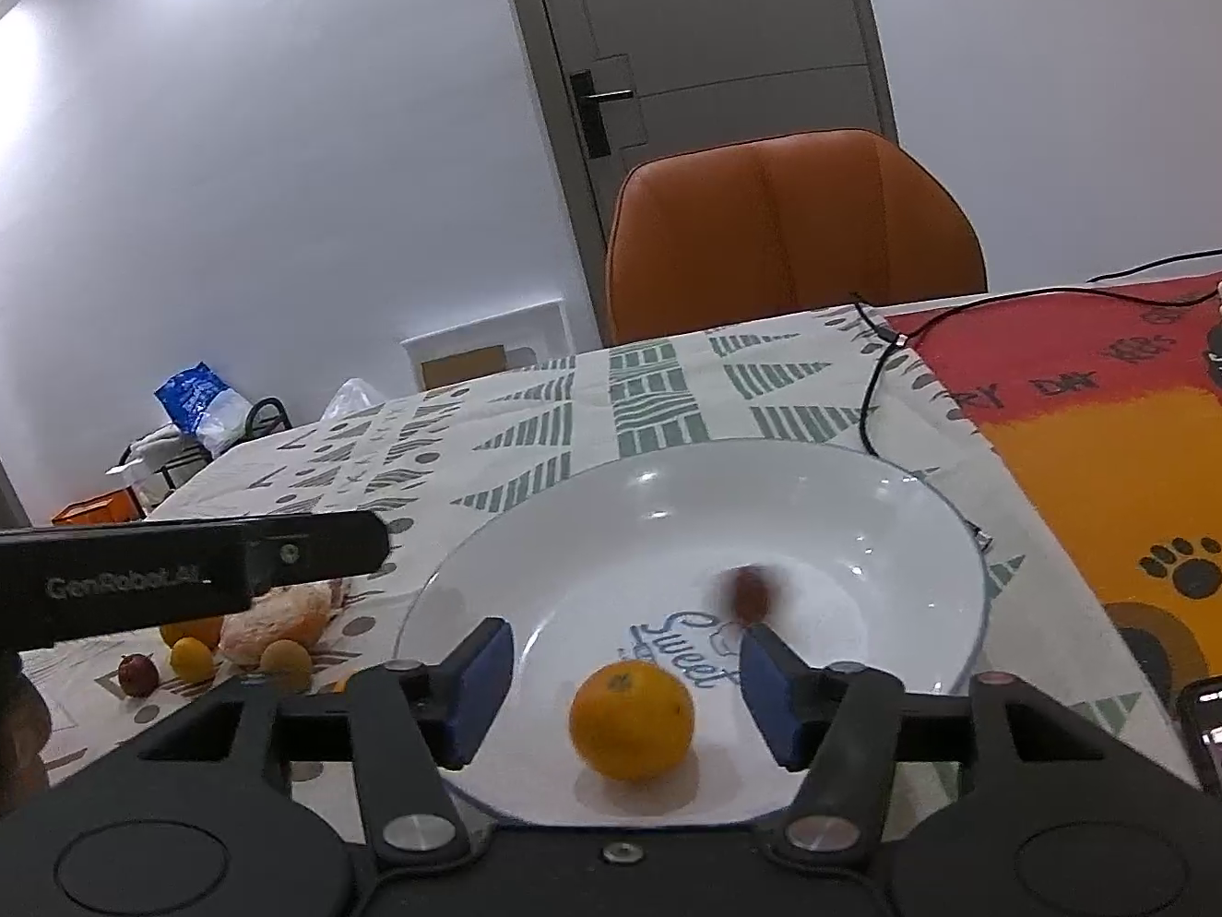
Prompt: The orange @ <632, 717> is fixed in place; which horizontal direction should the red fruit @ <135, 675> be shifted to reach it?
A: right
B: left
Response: A

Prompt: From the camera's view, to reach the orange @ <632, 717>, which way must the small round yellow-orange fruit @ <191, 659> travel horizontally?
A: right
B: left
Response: A

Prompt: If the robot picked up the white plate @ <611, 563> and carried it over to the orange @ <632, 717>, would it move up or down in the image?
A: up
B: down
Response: B

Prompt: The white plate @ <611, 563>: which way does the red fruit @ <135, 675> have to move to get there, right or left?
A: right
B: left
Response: A

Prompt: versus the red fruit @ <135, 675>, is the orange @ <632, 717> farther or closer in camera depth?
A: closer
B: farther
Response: A

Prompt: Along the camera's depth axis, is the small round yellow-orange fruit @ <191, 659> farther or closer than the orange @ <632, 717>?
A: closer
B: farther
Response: B

